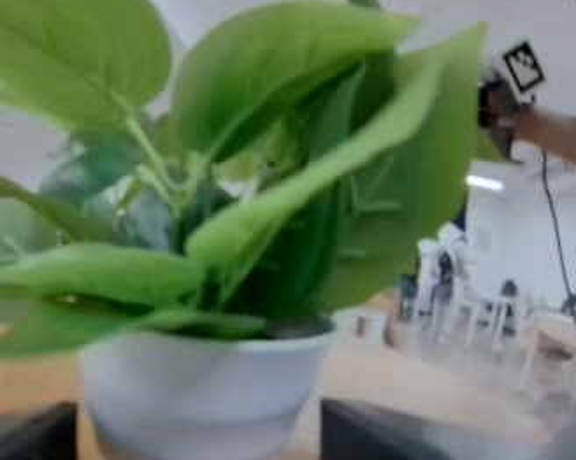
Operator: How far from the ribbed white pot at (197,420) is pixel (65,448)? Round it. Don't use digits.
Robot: Four centimetres
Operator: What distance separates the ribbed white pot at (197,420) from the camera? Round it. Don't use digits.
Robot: Six centimetres
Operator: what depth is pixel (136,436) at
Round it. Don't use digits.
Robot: Six centimetres
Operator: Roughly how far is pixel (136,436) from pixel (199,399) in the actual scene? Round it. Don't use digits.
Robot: Three centimetres
